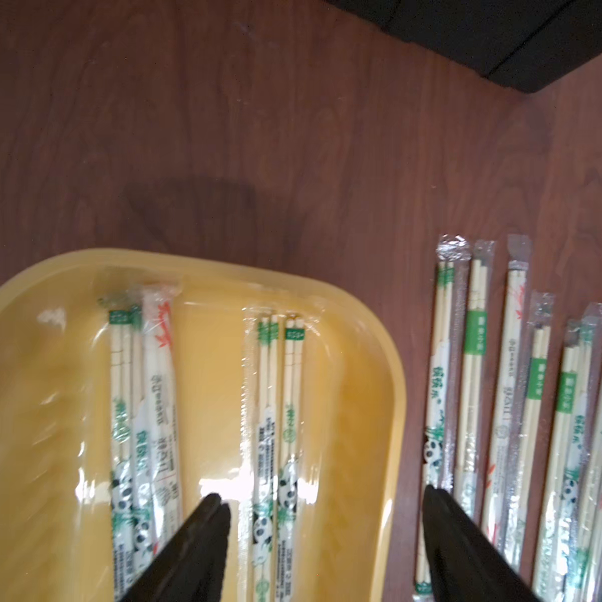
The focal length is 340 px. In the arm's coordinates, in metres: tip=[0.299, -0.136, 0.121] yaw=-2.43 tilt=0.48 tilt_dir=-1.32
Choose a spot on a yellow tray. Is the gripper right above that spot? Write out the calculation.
Yellow tray: at (20, 532)
Going straight down, the gripper lands at: (291, 392)
Offset right in the image ≈ -0.123 m
Offset up in the image ≈ -0.045 m
Image right, in the arm's axes = (cos(yaw), sin(yaw)) = (cos(-2.43), sin(-2.43)) = (-0.757, -0.653)
Image up, in the arm's axes = (-sin(yaw), cos(yaw)) = (0.653, -0.757)
Move = offset right · image right + offset up · image up = -0.123 · (-0.757, -0.653) + (-0.045) · (0.653, -0.757) = (0.064, 0.114) m
Goal = tip + move = (0.299, -0.136) + (0.064, 0.114) = (0.363, -0.022) m
Length of the move = √(0.064² + 0.114²) = 0.131 m
Lined up (within 0.02 m)? 0.131 ≥ 0.02, so no
